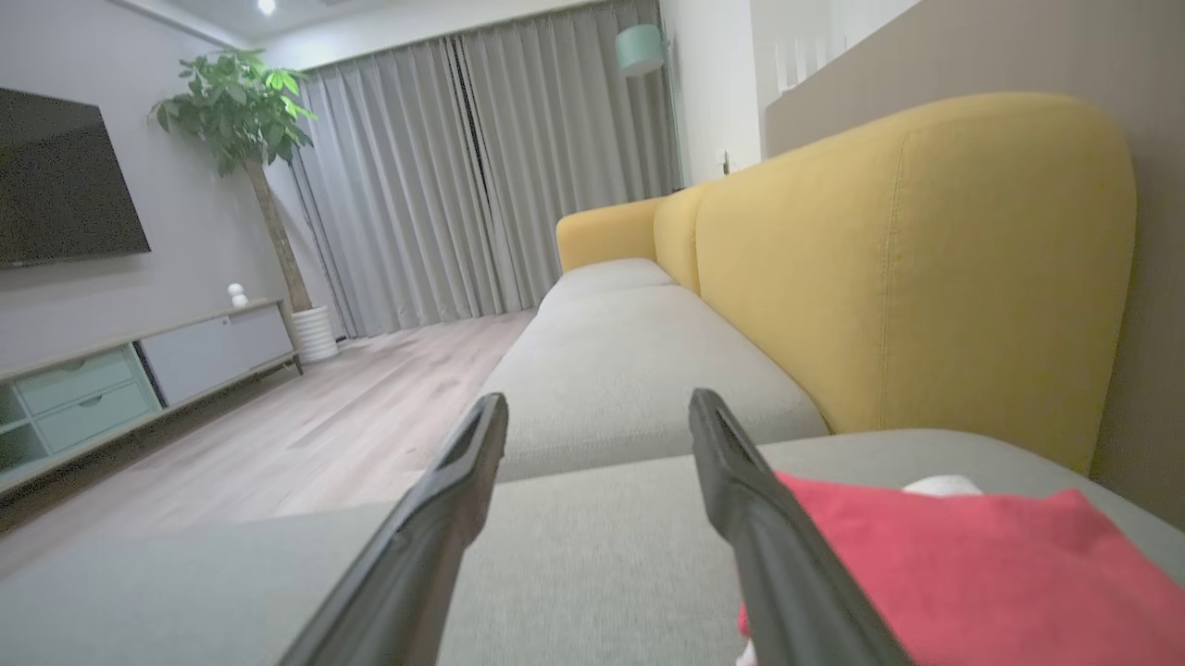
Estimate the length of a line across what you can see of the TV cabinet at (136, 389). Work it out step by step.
Actual size ≈ 36.1 cm
Edges: (116, 341), (150, 422)
Size in pixels = √((150 − 116)² + (422 − 341)²) = 88 px
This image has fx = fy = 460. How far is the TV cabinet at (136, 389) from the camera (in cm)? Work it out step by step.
Depth = focal length × actual size ÷ size in pixels = 460 × 36.1 ÷ 88 = 188.7 cm
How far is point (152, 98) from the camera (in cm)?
243.5
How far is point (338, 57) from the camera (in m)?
3.26
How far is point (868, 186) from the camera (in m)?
0.51
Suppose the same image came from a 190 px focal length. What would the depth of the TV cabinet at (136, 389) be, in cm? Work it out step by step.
Depth = focal length × actual size ÷ size in pixels = 190 × 36.1 ÷ 88 = 77.9 cm
